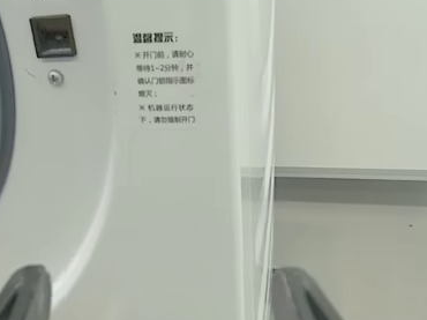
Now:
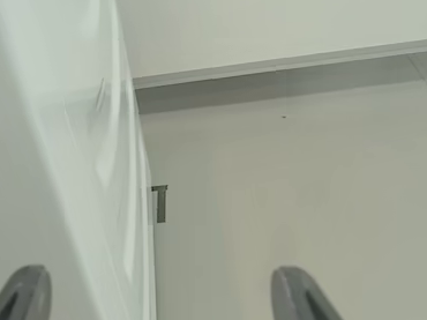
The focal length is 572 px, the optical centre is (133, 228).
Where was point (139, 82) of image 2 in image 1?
[281, 170]
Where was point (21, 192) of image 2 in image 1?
[211, 259]
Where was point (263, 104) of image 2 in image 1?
[390, 209]
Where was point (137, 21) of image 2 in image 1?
[282, 116]
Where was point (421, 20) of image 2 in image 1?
out of view
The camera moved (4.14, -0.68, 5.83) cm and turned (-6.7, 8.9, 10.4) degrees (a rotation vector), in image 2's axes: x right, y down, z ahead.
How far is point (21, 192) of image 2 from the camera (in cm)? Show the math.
In image 1: (211, 259)
Lens distortion: small
Without the rotation = (211, 259) rotated by (6.7, -8.9, -10.4) degrees = (120, 186)
Shift in x = 120 - 21 = 99 px
Pixels from centre = 120 - 133 = -13 px
Depth = (focal length * move right - pixels from centre * move ahead) / shift = (572 * 4.14 - (-13) * 5.83) / 99 = (2368.08 - (-75.79)) / 99 = 2443.87 / 99 = 24.7 cm
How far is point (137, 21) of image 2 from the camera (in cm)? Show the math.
In image 1: (282, 116)
Lens distortion: small
Without the rotation = (282, 116) rotated by (6.7, -8.9, -10.4) degrees = (165, 31)
Shift in x = 165 - 137 = 28 px
Pixels from centre = 165 - 133 = 32 px
Depth = (focal length * move right - pixels from centre * move ahead) / shift = (572 * 4.14 - 32 * 5.83) / 28 = (2368.08 - 186.56) / 28 = 2181.52 / 28 = 77.9 cm
